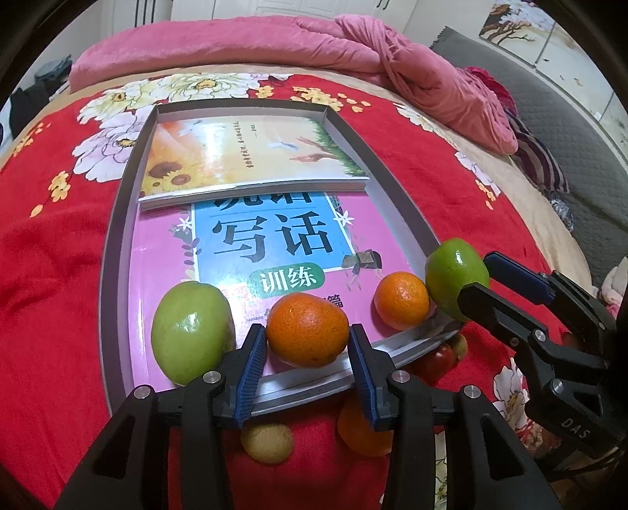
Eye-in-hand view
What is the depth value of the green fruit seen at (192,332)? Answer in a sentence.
Seen from the camera, the green fruit seen at (192,332) lies at a depth of 8.8 centimetres.
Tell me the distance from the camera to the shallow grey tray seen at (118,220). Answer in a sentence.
The shallow grey tray seen at (118,220) sits 11.8 centimetres from the camera.
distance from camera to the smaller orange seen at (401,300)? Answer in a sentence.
The smaller orange seen at (401,300) has a depth from the camera of 13.8 centimetres.
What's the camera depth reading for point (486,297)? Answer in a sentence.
The camera depth at point (486,297) is 9.8 centimetres.
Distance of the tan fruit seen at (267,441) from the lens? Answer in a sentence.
Along the camera's viewing axis, the tan fruit seen at (267,441) is 9.2 centimetres out.
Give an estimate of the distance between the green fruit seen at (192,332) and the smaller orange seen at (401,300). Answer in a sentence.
Measured point to point, the green fruit seen at (192,332) and the smaller orange seen at (401,300) are 11.4 centimetres apart.
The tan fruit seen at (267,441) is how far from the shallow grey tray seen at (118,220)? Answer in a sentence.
The estimated distance from the tan fruit seen at (267,441) to the shallow grey tray seen at (118,220) is 15.5 centimetres.
